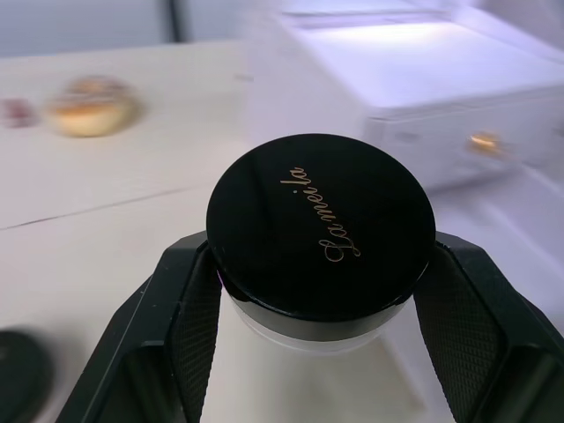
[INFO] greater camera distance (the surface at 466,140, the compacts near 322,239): surface at 466,140
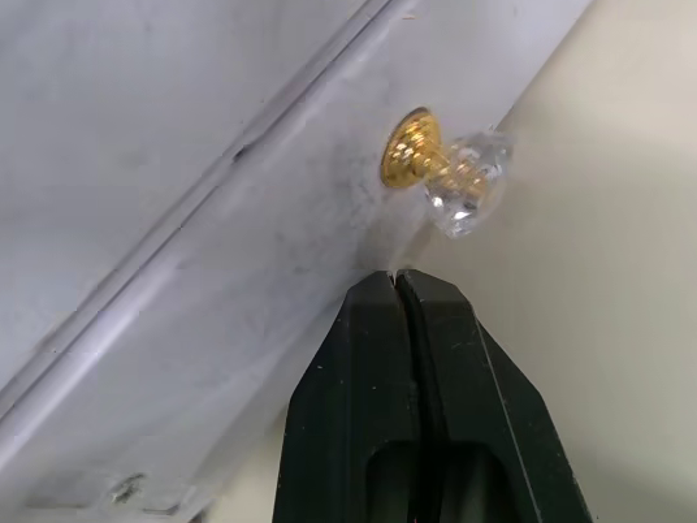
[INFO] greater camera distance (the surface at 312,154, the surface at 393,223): surface at 393,223
